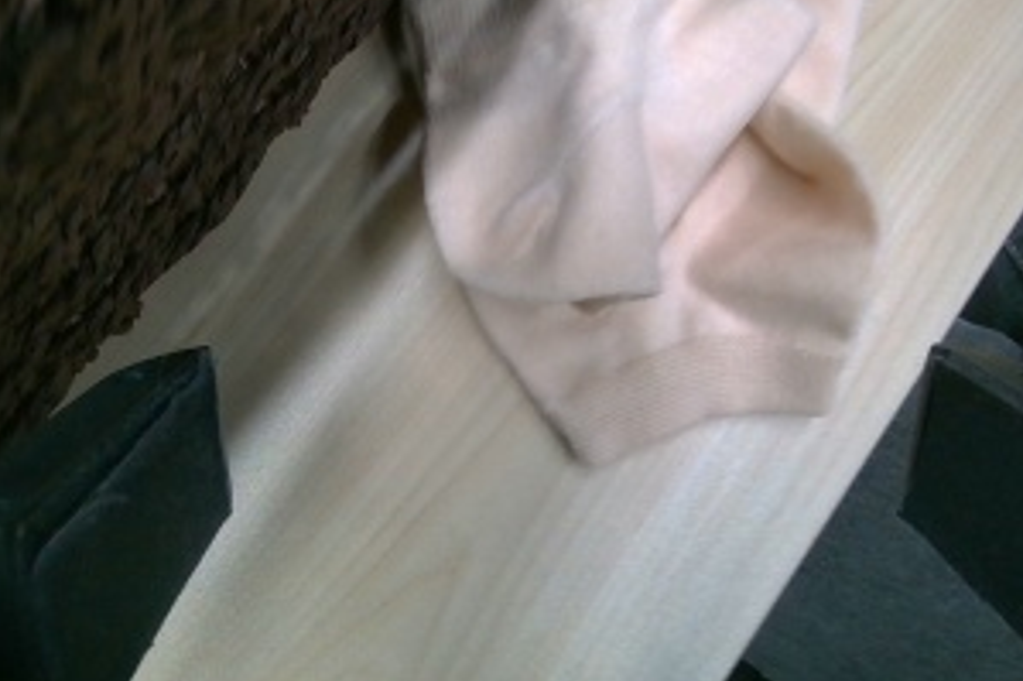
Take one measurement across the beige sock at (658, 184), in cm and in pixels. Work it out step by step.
True span ≈ 9.3 cm
Endpoints: (429, 193), (856, 177)
Span in the image = √((856 − 429)² + (193 − 177)²) = 427 px
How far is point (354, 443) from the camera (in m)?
0.160
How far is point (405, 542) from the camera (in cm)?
16.1
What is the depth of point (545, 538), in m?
0.168
